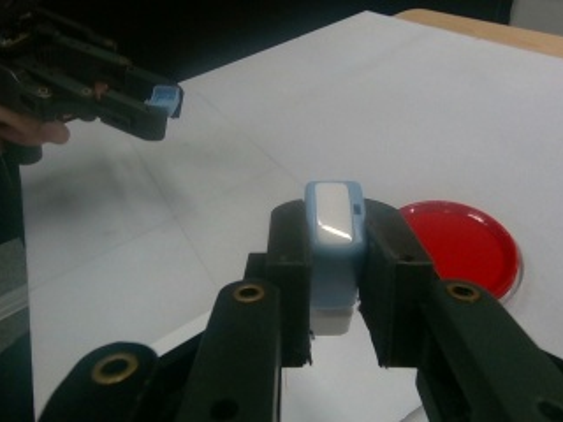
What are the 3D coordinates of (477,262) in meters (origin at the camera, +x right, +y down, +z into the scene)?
(0.103, 0.027, 0.196)

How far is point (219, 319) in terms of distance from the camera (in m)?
0.06

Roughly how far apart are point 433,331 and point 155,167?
32.2 centimetres

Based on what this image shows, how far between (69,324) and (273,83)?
316 mm

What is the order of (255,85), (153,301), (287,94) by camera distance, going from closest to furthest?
(153,301) → (287,94) → (255,85)

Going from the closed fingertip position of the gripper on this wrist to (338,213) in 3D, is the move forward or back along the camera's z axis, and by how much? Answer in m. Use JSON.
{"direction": "back", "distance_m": 0.021}

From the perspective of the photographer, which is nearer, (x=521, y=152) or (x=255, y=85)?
(x=521, y=152)

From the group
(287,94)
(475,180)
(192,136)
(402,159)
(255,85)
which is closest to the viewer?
(475,180)

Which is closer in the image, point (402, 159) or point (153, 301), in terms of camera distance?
point (153, 301)

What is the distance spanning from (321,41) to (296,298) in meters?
0.50

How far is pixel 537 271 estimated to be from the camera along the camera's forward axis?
0.20 m

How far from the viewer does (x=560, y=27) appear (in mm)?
1413

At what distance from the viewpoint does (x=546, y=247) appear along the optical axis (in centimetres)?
21.0

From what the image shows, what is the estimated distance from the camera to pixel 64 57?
10.24 inches

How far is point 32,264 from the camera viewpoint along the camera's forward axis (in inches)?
11.20

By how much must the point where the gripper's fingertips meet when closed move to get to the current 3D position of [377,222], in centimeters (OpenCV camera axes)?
(0.8, -0.4, -2.4)

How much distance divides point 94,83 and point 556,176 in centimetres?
32.5

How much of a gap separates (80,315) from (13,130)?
13.7cm

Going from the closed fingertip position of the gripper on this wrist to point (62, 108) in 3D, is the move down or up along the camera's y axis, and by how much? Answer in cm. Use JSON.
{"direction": "up", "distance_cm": 6.7}

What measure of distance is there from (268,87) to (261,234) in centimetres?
23.2

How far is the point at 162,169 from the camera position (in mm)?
346

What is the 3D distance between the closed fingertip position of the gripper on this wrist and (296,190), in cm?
17.8

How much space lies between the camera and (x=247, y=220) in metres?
0.28

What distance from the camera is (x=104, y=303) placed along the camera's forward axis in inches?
9.59

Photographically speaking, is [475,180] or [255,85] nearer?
[475,180]

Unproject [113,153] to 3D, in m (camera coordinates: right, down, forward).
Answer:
(-0.165, -0.056, 0.383)

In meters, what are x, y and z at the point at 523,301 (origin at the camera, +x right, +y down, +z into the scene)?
(0.124, 0.046, 0.189)
